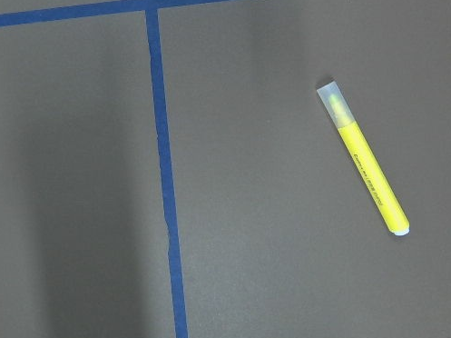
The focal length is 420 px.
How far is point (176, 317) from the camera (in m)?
0.357
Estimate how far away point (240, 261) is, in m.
0.352
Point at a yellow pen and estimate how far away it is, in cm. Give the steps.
Position in the image: (332, 97)
Edges: (326, 85), (403, 234)
Span in pixels = √((403 − 326)² + (234 − 85)²) = 168 px
True span ≈ 13.5 cm
Distance from the camera = focal length × true span ÷ span in pixels = 420 × 13.5 ÷ 168 = 33.8 cm
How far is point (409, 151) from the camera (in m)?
0.341
